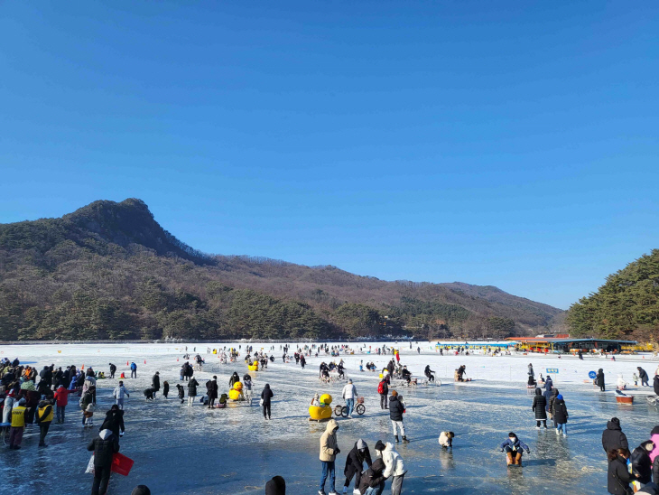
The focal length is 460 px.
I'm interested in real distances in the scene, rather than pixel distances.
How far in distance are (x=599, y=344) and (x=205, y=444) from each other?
63.5m

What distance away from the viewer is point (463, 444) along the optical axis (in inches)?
472

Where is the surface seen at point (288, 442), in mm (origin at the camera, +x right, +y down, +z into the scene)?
(-1090, 5161, 12289)

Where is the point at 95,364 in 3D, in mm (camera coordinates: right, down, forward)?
(-20656, 10308, 40844)

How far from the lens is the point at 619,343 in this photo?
61531mm

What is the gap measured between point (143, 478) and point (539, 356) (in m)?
56.7

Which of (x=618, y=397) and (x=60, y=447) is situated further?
(x=618, y=397)

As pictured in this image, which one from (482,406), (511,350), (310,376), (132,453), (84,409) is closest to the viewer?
(132,453)

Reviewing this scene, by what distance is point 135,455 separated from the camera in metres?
11.3

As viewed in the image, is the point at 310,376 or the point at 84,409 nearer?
the point at 84,409

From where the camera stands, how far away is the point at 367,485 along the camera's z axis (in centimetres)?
721

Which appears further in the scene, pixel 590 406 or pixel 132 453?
pixel 590 406

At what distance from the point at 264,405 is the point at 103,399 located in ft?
31.3

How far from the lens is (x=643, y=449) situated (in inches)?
275

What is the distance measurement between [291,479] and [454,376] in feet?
76.2

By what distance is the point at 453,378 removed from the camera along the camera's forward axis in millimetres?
30031

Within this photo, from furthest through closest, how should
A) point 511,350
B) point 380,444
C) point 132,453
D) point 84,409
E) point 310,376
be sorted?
1. point 511,350
2. point 310,376
3. point 84,409
4. point 132,453
5. point 380,444

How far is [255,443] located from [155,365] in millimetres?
33318

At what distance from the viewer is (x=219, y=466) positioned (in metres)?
10.1

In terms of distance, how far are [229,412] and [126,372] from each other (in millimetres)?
19969

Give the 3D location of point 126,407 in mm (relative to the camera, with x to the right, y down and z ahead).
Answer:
(-8067, 6378, 18438)

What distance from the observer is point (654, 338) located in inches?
2272

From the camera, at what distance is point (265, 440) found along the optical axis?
41.1 ft
